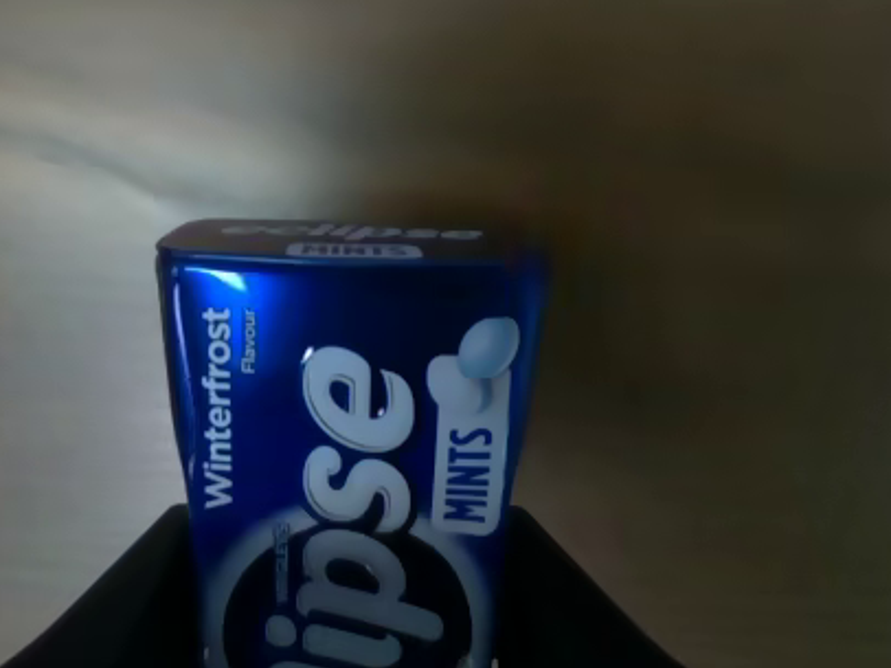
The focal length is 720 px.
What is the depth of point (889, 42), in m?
0.148
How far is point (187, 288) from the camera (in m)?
0.066
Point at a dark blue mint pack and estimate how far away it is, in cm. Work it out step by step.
Location: (352, 332)
Edge pixels: (181, 448), (519, 448)
Span in pixels = 519 - 181 = 338 px
Physical span ≈ 3.2 cm
Depth = focal length · physical span / span in pixels = 720 · 3.2 / 338 = 6.8 cm
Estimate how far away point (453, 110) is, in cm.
15.2
